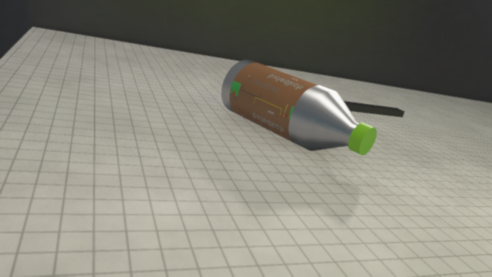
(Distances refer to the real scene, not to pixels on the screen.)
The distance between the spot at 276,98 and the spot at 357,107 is 29.4 centimetres.
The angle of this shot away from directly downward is 71°.
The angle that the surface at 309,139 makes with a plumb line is 27°.
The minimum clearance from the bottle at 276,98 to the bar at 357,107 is 19.0 centimetres.
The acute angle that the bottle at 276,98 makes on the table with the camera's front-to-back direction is 49°.
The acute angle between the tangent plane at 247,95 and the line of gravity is 4°.
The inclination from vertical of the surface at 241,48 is 0°.
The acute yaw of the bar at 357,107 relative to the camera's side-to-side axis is 21°.
